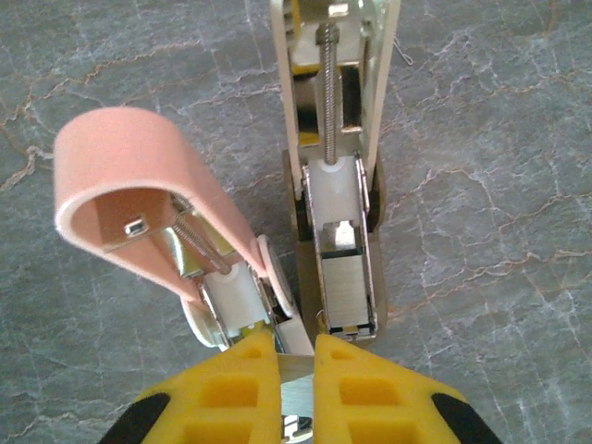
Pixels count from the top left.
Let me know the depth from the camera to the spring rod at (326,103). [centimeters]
8.6 cm.
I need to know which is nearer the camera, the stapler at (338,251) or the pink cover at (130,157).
the pink cover
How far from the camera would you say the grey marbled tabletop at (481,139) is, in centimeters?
Somewhere near 12.3 cm.
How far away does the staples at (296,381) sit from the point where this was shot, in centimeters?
9.2 cm.
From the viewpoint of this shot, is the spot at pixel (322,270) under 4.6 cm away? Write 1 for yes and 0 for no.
0
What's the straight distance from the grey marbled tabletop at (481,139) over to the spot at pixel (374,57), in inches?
My estimate is 2.8 in.
